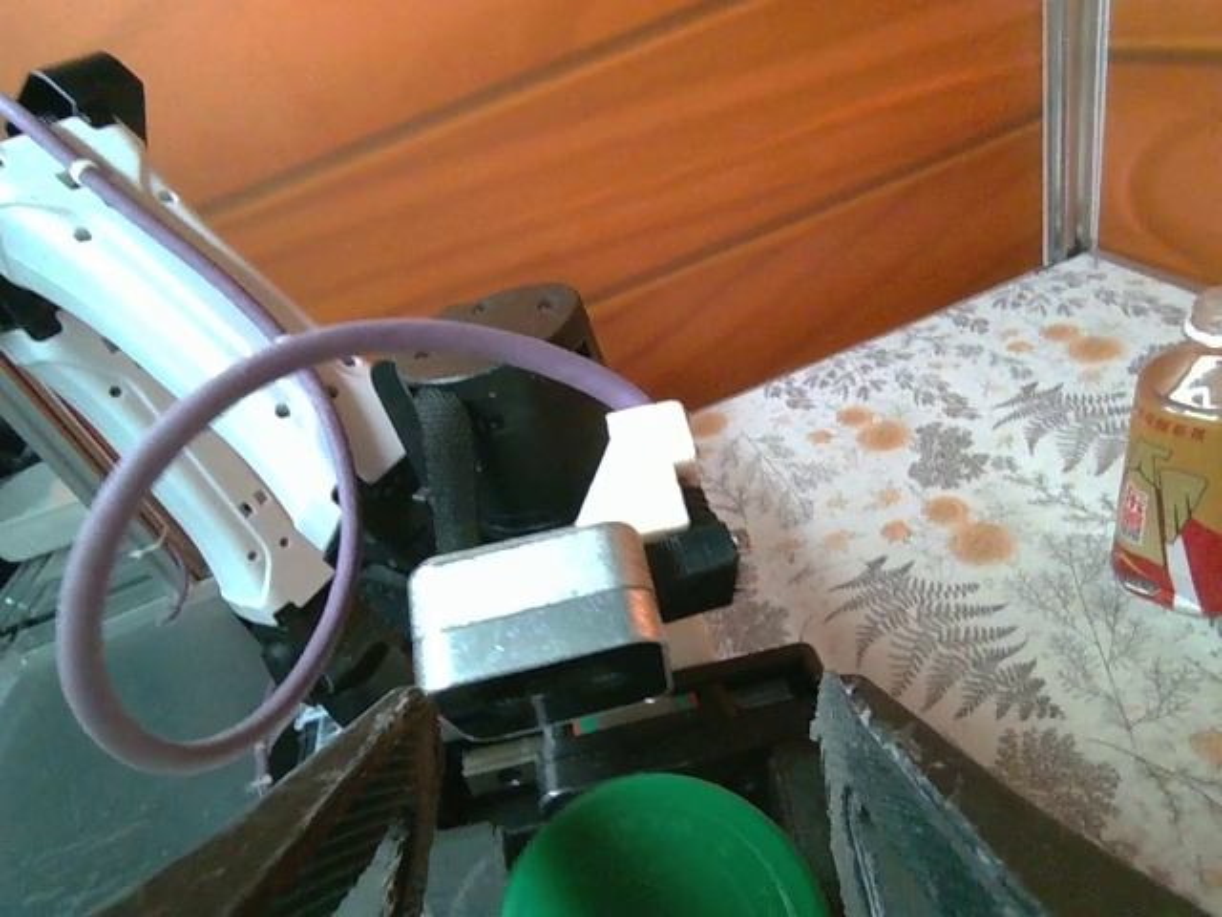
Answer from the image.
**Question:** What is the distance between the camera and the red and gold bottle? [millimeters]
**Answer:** 394 mm

